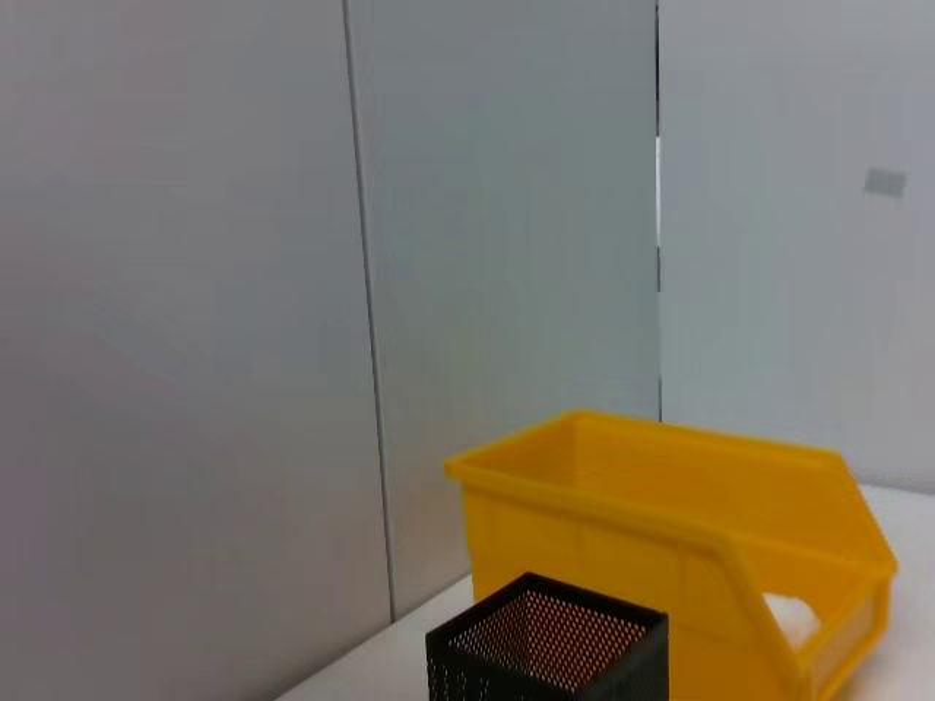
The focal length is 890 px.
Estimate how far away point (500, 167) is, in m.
0.657
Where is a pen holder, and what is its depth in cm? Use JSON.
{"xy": [548, 643], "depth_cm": 40.6}
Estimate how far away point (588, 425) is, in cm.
62.6
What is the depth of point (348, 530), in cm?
56.0
